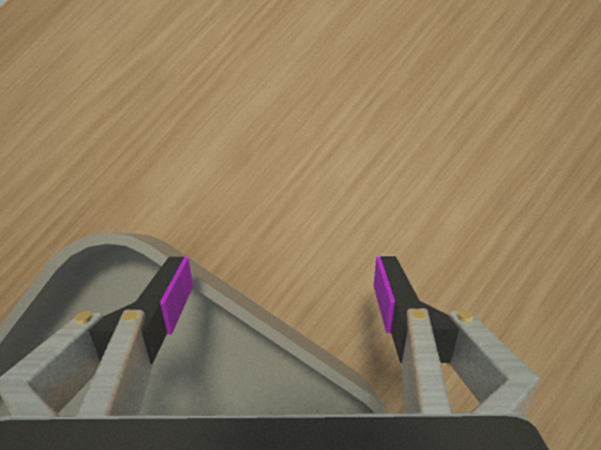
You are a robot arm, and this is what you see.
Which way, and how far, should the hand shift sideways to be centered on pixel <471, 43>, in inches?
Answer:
4.6 inches to the right.
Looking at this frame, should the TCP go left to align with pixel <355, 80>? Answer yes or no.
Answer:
No.
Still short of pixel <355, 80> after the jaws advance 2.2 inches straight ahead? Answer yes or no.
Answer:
Yes.
